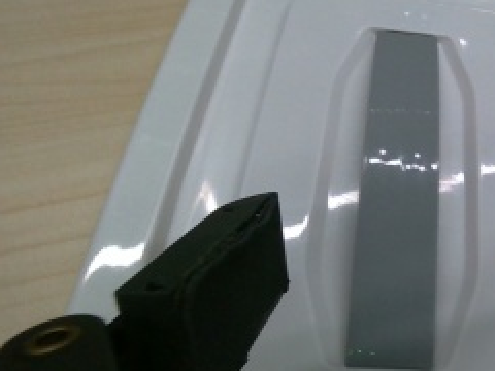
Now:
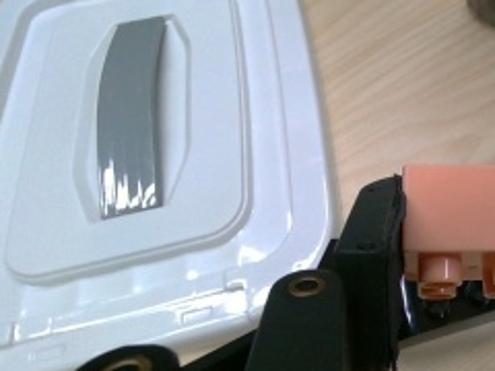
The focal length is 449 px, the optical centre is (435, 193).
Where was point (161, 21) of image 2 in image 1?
[433, 43]
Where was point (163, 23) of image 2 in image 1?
[435, 47]
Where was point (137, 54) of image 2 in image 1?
[409, 91]
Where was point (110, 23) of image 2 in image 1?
[363, 23]
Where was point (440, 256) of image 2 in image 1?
out of view
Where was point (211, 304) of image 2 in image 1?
out of view
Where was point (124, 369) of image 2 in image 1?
on the gripper
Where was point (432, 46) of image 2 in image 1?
out of view
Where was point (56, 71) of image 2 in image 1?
[284, 71]
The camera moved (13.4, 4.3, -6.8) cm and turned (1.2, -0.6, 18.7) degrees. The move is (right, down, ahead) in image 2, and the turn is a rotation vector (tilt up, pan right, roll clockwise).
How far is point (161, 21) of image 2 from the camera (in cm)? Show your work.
Same point in image 1: (433, 43)
Lens distortion: small
Without the rotation = (433, 43) rotated by (-1.2, 0.6, -18.7) degrees = (391, 61)
Parallax in x = 391 - 161 = 230 px
Pixels from centre = 391 - 435 = -44 px
Depth = (focal length * move right - pixels from centre * move ahead) / parallax = (449 * 13.4 - (-44) * (-6.8)) / 230 = (6016.6 - 299.2) / 230 = 5717.4 / 230 = 24.9 cm
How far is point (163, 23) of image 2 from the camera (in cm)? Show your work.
Same point in image 1: (435, 47)
Lens distortion: small
Without the rotation = (435, 47) rotated by (-1.2, 0.6, -18.7) degrees = (395, 64)
Parallax in x = 395 - 163 = 232 px
Pixels from centre = 395 - 435 = -40 px
Depth = (focal length * move right - pixels from centre * move ahead) / parallax = (449 * 13.4 - (-40) * (-6.8)) / 232 = (6016.6 - 272) / 232 = 5744.6 / 232 = 24.8 cm
